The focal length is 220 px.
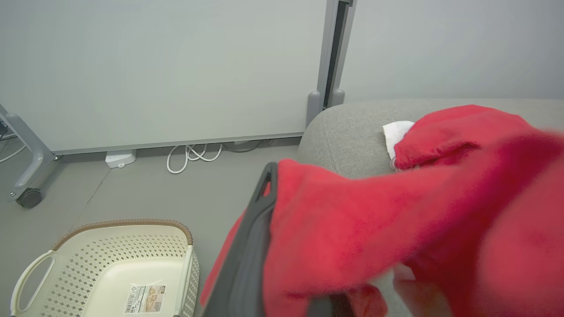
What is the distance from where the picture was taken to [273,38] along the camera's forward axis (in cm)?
55.9

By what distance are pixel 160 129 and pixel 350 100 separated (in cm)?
64.5

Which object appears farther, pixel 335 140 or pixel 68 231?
pixel 68 231

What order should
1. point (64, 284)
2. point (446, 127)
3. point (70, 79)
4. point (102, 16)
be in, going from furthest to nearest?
point (70, 79) > point (102, 16) > point (64, 284) > point (446, 127)

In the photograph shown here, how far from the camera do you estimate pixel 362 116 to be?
0.375 m

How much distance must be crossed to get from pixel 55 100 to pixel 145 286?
59.8 centimetres

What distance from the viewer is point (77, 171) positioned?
0.765 m

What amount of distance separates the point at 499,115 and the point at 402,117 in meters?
0.162

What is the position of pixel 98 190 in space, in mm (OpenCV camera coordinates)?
(-607, 113, 700)

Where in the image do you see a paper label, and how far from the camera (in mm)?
[145,298], 469 mm

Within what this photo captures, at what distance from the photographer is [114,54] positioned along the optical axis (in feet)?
1.781

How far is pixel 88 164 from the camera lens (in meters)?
0.794

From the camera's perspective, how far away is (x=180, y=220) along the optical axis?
2.053 feet

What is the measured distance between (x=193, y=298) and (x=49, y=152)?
0.778 metres

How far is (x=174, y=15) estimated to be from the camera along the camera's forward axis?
50.0cm

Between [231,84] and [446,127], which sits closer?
[446,127]

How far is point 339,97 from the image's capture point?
2.295 ft

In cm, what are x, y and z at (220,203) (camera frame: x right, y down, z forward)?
(-18.4, 14.5, 66.7)
